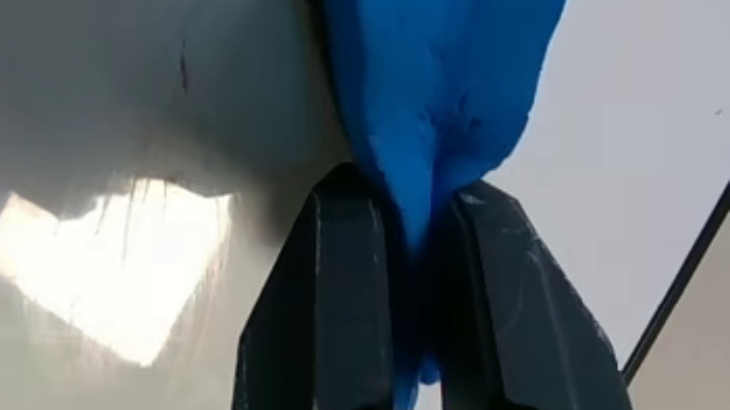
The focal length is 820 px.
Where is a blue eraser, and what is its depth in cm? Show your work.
Position in the image: (444, 11)
Edge pixels: (331, 78), (537, 78)
Span in pixels = 537 - 331 = 206 px
Physical span ≈ 2.9 cm
Depth = focal length × physical span / span in pixels = 820 × 2.9 / 206 = 11.5 cm
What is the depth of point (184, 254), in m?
0.135
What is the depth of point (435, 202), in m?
0.116
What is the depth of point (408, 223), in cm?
11.3
